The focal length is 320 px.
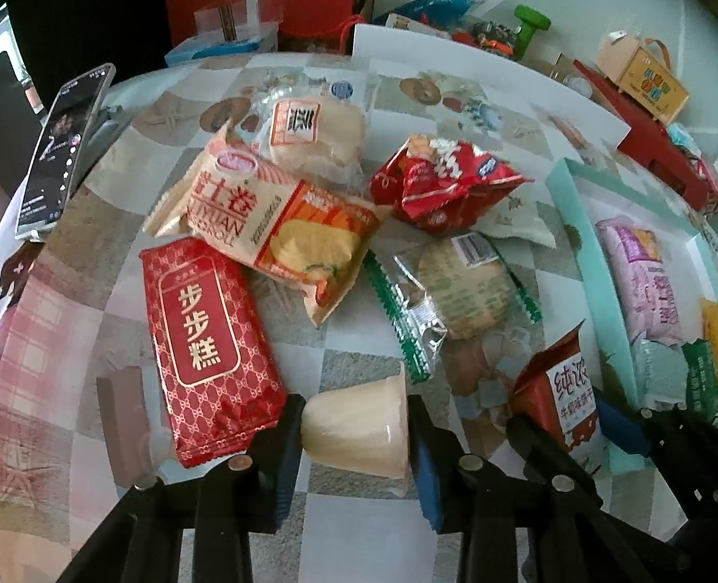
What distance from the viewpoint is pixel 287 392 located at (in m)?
0.130

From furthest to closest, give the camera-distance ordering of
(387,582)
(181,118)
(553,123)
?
(553,123) > (181,118) > (387,582)

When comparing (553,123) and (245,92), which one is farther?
(553,123)

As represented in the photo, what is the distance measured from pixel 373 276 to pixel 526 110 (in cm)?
29.2

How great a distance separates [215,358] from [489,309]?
0.126m

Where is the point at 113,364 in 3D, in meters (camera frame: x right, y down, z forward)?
(-0.124, 0.033, 0.122)

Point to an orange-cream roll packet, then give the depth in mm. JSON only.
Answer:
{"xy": [275, 226], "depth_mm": 125}

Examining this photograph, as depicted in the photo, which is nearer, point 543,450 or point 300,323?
point 543,450

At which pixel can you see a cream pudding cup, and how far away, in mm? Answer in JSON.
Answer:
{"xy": [357, 427], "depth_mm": 93}

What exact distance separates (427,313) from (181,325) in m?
0.111

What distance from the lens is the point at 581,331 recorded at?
164 mm

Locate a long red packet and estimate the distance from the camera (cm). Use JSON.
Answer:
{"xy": [202, 340], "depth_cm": 12.7}

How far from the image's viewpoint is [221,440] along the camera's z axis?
11.4cm

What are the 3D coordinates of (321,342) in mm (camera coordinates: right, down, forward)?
(-17, 23, 143)

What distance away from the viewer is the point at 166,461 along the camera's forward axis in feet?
0.359

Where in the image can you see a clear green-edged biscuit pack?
[456,293]

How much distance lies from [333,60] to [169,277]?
0.892ft

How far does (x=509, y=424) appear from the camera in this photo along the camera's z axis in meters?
0.123

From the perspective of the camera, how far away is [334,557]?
101 millimetres

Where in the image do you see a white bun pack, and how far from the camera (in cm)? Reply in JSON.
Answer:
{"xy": [310, 128], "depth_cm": 14.6}

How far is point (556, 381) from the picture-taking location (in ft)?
0.374

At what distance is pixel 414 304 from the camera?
0.138 meters

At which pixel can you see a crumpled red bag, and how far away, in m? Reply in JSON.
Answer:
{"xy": [440, 180], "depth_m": 0.141}
